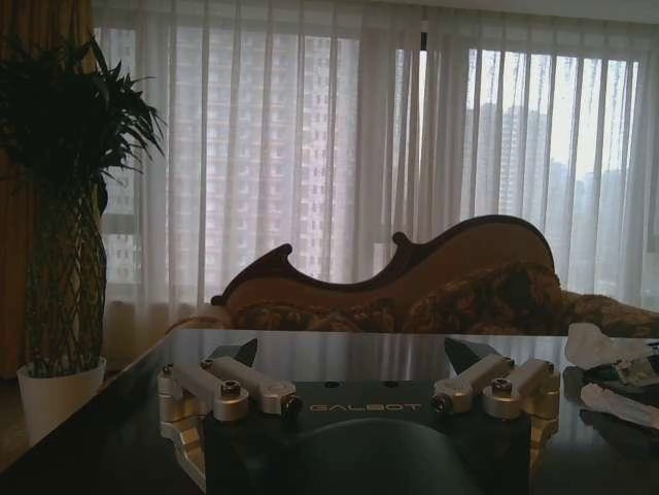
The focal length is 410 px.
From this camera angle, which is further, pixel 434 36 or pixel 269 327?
pixel 434 36

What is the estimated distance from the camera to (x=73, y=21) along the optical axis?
7.227ft

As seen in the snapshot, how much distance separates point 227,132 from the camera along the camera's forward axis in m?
2.438

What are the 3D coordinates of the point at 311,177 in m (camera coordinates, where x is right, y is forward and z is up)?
(-0.117, 2.497, 0.450)

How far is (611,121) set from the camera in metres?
2.649

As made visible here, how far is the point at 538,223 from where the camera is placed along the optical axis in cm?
263.5

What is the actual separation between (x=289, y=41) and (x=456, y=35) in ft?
3.446

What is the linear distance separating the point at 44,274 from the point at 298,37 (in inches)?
73.44

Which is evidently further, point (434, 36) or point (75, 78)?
point (434, 36)

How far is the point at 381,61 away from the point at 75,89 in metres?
1.690

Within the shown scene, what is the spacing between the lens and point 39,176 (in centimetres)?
164.6

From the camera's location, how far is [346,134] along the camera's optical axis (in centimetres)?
250.1

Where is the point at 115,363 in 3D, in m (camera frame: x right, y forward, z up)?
(-1.312, 2.471, -0.685)

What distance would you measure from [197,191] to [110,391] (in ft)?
7.089

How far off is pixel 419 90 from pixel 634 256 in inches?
71.97

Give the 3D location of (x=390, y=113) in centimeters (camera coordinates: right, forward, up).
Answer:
(37.3, 252.0, 85.1)

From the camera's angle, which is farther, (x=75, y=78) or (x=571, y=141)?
(x=571, y=141)

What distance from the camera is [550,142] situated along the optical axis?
262.7 centimetres

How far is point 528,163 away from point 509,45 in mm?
757

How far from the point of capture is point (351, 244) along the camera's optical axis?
2.543 metres

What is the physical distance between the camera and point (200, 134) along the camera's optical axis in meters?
2.427
